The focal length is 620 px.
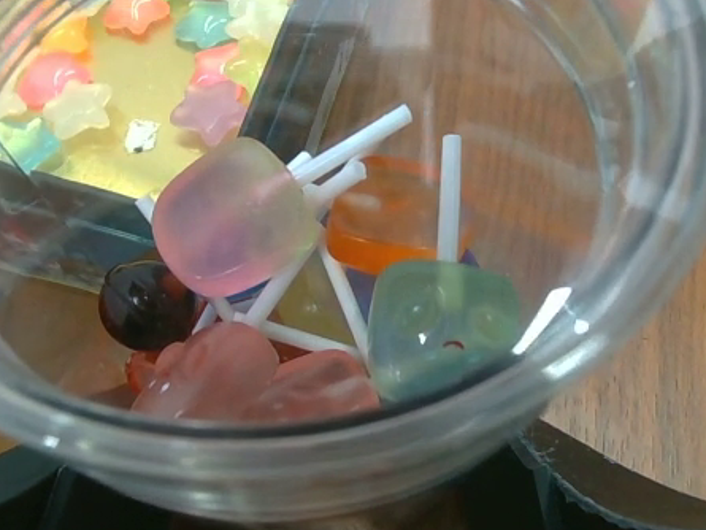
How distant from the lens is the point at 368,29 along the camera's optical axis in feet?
0.688

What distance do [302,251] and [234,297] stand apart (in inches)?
0.48

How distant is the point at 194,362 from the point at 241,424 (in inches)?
0.45

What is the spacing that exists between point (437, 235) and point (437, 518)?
3.16 inches

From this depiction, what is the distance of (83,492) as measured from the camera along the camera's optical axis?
86 mm

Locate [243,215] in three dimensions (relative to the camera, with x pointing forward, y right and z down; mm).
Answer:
(90, -16, -7)

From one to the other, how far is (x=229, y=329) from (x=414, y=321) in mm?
26

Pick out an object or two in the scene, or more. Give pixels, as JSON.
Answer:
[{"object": "clear plastic cup", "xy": [316, 211]}]

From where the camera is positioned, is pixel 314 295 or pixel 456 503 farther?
pixel 456 503

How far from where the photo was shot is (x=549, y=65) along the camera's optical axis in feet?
0.655

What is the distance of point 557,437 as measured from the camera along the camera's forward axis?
9.9 centimetres

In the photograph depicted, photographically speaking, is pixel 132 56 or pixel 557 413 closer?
pixel 557 413

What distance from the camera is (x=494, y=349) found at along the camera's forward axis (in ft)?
0.275

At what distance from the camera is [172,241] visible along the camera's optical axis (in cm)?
8.8

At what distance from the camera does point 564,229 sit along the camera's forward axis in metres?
0.173

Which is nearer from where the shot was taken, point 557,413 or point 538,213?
point 557,413

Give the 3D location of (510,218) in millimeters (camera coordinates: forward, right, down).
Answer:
(175, 45, -13)

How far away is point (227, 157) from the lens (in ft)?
0.306
